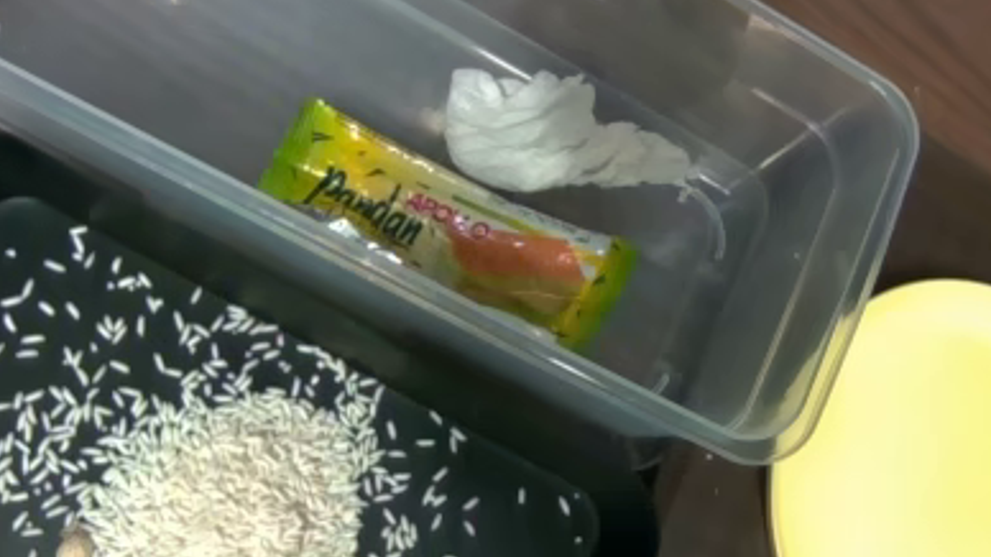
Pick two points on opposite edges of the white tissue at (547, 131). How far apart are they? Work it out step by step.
Real size: about 8.3 cm
Opposite edges: (445, 128), (659, 136)
Apparent size = sqrt((659 - 445)^2 + (136 - 128)^2) = 214 px
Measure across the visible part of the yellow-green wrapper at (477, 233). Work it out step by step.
Real size: about 13.3 cm
Opposite edges: (287, 139), (614, 302)
Apparent size = sqrt((614 - 287)^2 + (302 - 139)^2) = 365 px
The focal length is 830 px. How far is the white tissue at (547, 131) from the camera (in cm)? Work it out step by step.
Depth = focal length * real size / apparent size = 830 * 8.3 / 214 = 32.2 cm
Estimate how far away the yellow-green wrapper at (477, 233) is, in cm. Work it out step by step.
Depth = focal length * real size / apparent size = 830 * 13.3 / 365 = 30.2 cm
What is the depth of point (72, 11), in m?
0.306
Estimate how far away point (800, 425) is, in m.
0.229
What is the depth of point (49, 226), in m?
0.289
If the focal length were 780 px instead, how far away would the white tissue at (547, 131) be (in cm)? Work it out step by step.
Depth = focal length * real size / apparent size = 780 * 8.3 / 214 = 30.3 cm
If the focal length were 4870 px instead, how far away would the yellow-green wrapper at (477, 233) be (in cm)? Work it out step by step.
Depth = focal length * real size / apparent size = 4870 * 13.3 / 365 = 177.5 cm
